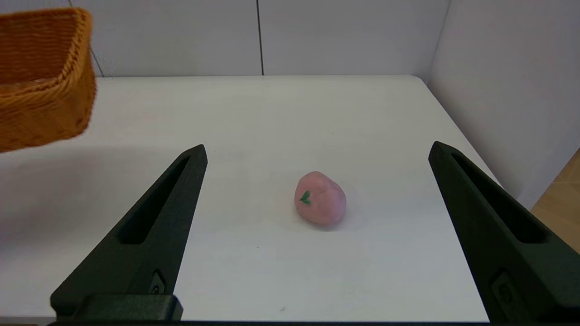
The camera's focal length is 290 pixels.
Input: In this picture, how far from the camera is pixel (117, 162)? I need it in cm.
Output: Depth: 46.5 cm.
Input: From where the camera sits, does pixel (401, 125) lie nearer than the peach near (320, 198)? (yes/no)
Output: No
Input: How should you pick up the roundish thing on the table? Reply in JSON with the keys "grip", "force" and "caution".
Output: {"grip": "close both fingers on opposite sides, around its middle", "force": "gentle", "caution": "it is rounded and may roll, so centre it between the fingers before closing"}
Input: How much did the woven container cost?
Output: I can't tell from the photo.
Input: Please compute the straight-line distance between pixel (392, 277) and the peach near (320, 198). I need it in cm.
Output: Somewhere around 11.0 cm.
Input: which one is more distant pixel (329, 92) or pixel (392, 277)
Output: Pixel (329, 92), it's more distant.
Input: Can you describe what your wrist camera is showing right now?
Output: A white tabletop stands against pale panels, with a pink, peach-like object resting on it between two dark gripper fingers. Part of an orange-brown woven basket shows at the upper left, and a bit of wood-coloured floor is visible at the right edge.
